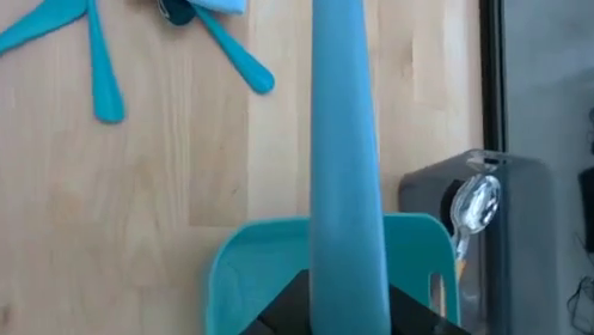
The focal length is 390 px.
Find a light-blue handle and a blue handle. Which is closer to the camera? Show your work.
Light-blue handle: pixel (258, 77), depth ≈ 33.1 cm
Blue handle: pixel (348, 261), depth ≈ 7.1 cm
Comparison: 7.1 < 33.1
Answer: blue handle
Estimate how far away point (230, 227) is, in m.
0.32
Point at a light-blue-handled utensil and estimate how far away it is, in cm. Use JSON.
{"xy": [32, 24], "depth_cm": 25.8}
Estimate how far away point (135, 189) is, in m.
0.28
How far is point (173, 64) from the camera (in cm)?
30.2
